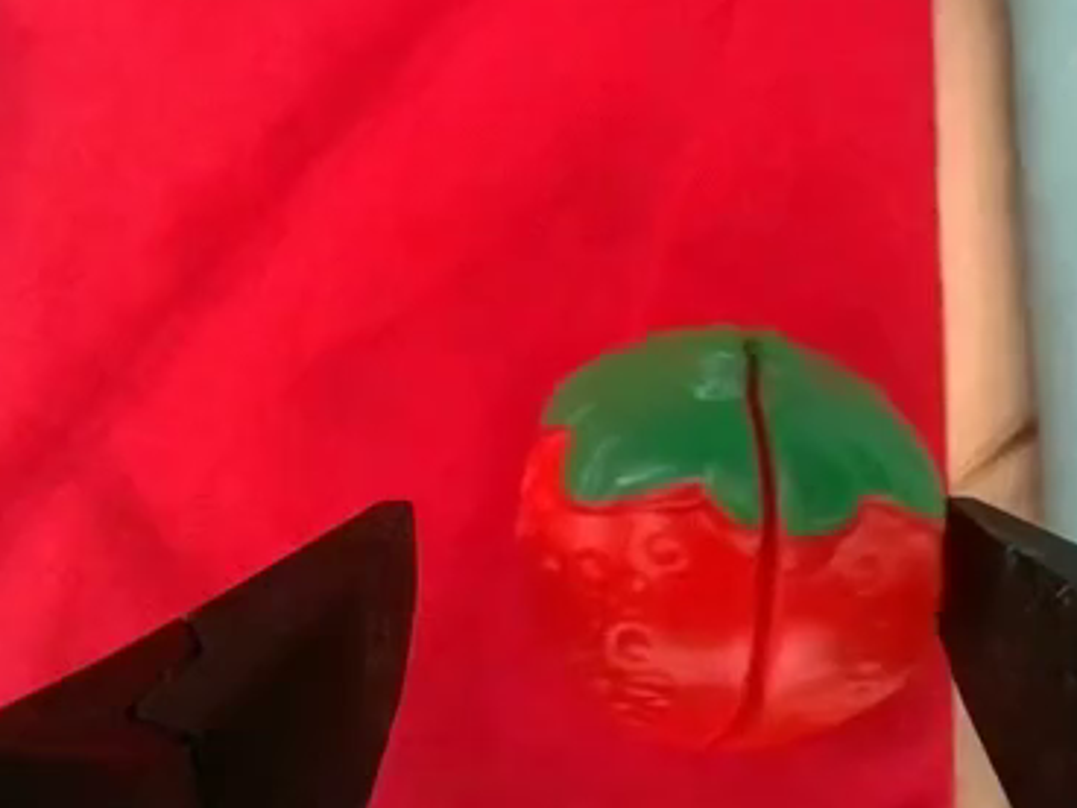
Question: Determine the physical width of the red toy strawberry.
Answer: approx. 4.0 cm

